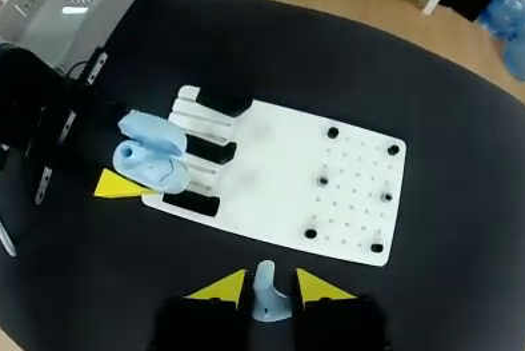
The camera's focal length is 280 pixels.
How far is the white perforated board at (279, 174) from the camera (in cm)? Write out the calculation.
Physical size ≈ 15.6 cm
Opposite edges: (262, 241), (296, 112)
Apparent size = sqrt((296 - 262)^2 + (241 - 112)^2) = 133 px
Depth = focal length * physical size / apparent size = 280 * 15.6 / 133 = 32.8 cm
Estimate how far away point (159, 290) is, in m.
0.286
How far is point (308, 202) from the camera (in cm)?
31.2
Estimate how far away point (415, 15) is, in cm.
133.7
